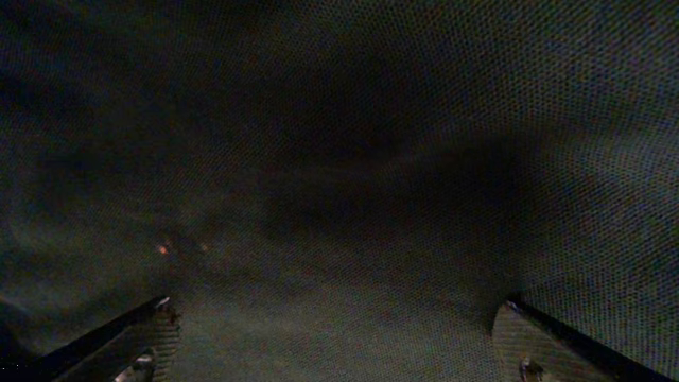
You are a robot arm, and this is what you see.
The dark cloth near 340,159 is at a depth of 9.6 centimeters.
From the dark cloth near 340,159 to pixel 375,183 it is 1.2 centimeters.
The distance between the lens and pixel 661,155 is 7.6 centimeters.
